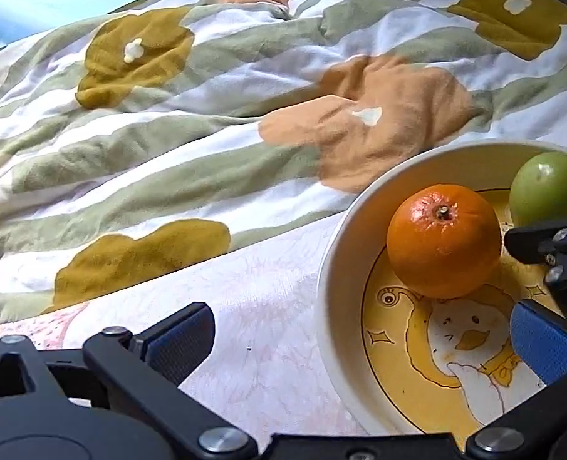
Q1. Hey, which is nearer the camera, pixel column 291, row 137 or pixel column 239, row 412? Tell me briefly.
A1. Pretty sure it's pixel column 239, row 412.

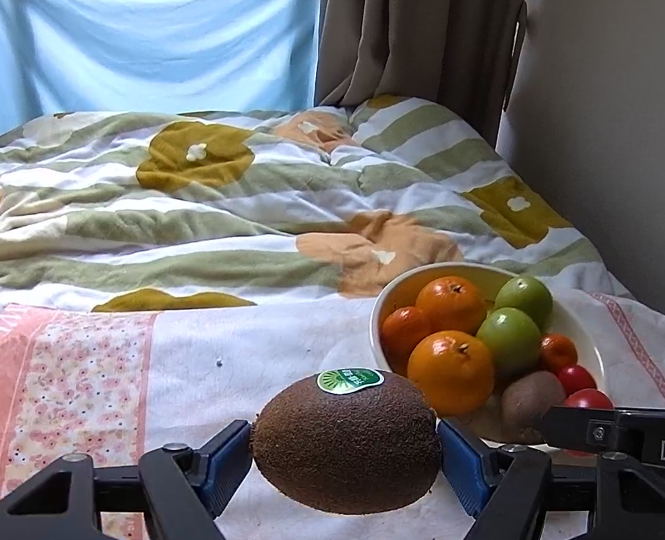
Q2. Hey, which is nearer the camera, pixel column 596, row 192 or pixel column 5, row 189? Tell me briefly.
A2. Pretty sure it's pixel column 5, row 189.

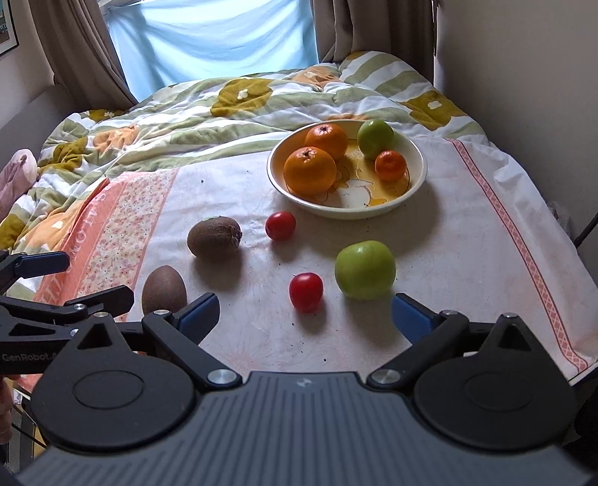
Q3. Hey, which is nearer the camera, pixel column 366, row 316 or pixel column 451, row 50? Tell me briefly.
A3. Pretty sure it's pixel column 366, row 316.

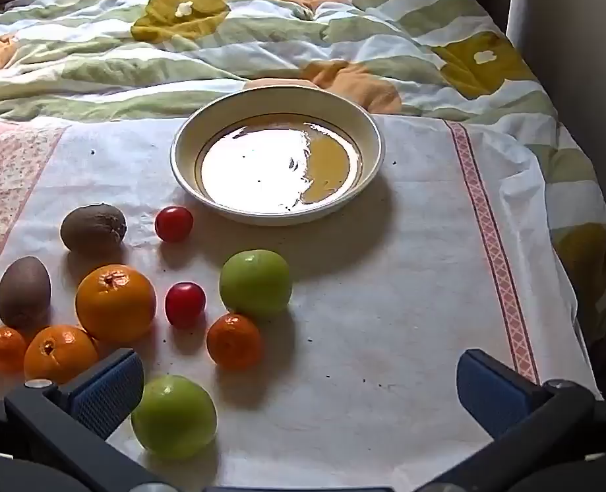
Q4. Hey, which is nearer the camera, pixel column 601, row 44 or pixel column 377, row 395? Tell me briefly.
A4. Pretty sure it's pixel column 377, row 395.

